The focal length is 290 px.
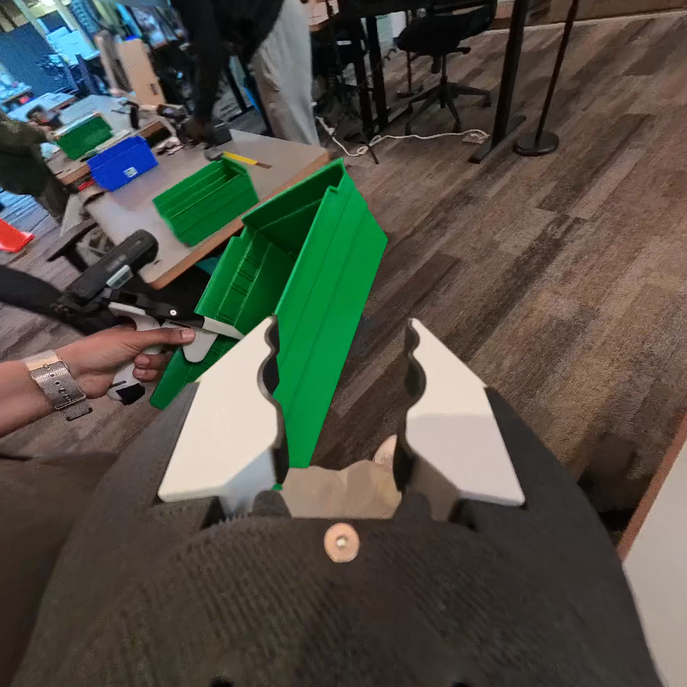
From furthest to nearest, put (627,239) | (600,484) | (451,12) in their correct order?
(451,12), (627,239), (600,484)

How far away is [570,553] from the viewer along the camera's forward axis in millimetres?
52

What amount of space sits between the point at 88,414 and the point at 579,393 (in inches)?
91.64

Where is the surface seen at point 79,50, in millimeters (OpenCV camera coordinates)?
(-3759, -4166, 4100)

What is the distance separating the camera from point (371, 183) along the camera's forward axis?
2.105 m

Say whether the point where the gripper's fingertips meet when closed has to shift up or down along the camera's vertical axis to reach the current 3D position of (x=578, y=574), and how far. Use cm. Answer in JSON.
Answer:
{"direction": "down", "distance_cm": 5.4}

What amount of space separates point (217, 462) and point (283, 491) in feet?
1.261

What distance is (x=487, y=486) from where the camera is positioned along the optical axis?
6.3 centimetres

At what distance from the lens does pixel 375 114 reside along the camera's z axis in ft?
9.073

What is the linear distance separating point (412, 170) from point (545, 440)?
6.283 ft

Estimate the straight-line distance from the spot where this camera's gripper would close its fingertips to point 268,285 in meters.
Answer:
0.318

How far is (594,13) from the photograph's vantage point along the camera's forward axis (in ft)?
8.450

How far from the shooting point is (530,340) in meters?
1.172

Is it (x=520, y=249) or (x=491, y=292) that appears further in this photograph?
(x=520, y=249)

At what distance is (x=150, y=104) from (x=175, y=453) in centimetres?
197.9

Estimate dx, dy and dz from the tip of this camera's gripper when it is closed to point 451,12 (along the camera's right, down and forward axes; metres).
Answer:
(0.723, -2.205, 1.779)

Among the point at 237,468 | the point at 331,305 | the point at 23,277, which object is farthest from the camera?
the point at 23,277

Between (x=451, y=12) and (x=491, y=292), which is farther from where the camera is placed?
(x=451, y=12)

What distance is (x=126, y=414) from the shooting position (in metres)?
1.523

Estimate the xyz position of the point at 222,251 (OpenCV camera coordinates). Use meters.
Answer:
(-0.533, -0.407, 1.273)

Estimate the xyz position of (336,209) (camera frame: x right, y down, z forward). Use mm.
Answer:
(-6, -126, 270)

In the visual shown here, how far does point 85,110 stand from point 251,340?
11.565ft

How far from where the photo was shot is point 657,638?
28.7 cm

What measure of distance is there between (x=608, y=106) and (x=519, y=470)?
114.87 inches

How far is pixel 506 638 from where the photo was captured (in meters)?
0.040

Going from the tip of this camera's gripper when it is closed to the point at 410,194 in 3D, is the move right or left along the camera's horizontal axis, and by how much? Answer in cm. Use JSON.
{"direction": "right", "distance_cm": 44.3}

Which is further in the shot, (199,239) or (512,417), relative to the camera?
(199,239)
